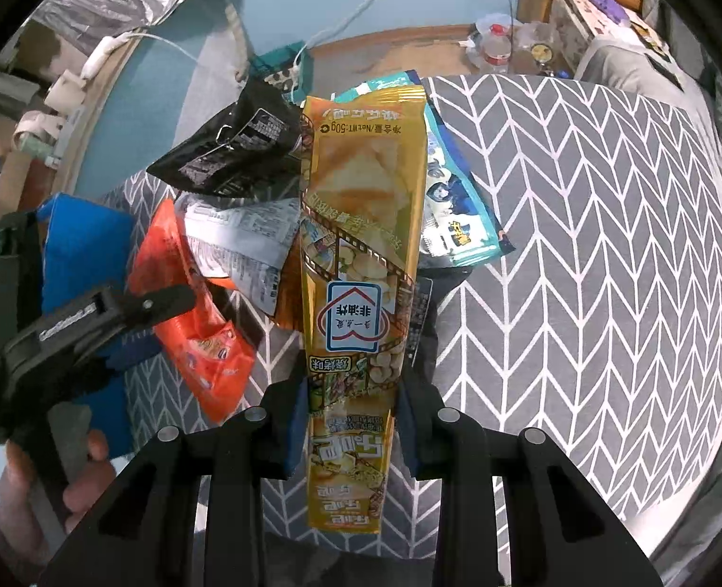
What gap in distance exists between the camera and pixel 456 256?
15.3cm

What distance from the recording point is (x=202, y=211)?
0.161 meters

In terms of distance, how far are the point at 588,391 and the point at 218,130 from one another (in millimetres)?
268

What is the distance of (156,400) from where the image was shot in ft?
0.761

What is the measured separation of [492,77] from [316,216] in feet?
0.667

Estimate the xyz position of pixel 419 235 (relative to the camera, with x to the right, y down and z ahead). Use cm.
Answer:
(1.7, -1.7, 8.5)

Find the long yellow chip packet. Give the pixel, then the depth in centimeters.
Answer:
(364, 246), 8.4 centimeters

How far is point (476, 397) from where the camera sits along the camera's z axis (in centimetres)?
16.3

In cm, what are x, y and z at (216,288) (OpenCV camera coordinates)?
(-11.6, -0.3, 21.5)

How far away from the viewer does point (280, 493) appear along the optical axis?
0.628 ft

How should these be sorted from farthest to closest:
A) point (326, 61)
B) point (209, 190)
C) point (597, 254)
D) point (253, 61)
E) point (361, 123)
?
1. point (326, 61)
2. point (253, 61)
3. point (209, 190)
4. point (597, 254)
5. point (361, 123)

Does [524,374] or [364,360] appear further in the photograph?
[524,374]

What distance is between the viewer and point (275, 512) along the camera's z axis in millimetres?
191

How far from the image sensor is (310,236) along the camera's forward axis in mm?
85

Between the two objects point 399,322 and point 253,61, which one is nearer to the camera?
point 399,322

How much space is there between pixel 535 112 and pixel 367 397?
21.9 centimetres

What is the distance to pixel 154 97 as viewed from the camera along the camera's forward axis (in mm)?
509

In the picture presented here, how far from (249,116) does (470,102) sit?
0.507 ft
